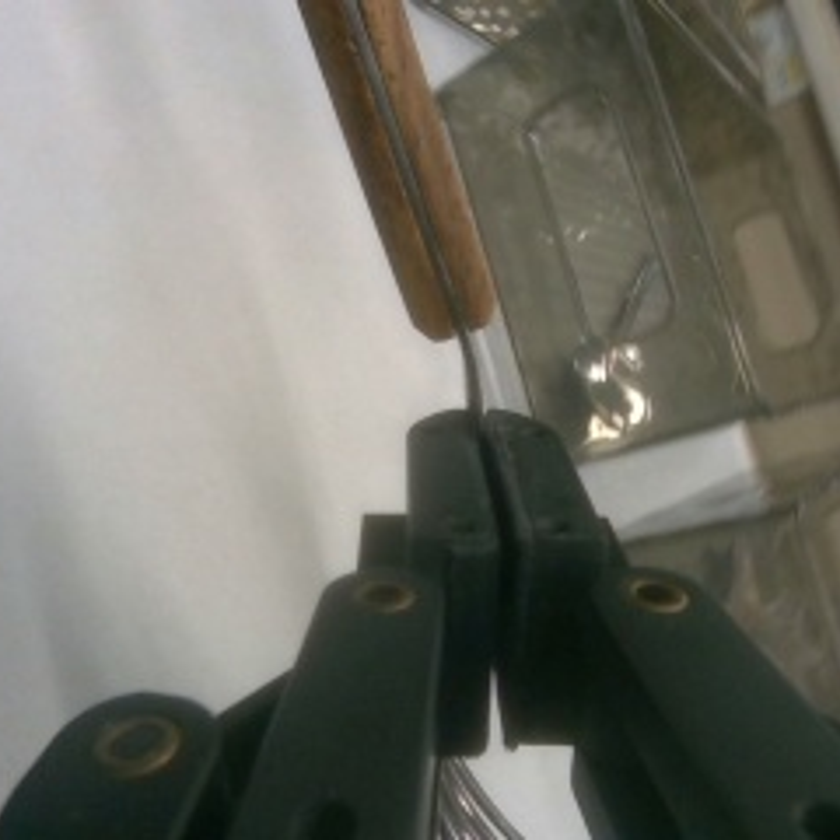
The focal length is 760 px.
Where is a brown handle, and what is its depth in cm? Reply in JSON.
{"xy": [386, 148], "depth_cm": 9.8}
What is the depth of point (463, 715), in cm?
7.7
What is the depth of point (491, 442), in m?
0.096
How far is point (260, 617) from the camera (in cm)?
15.9
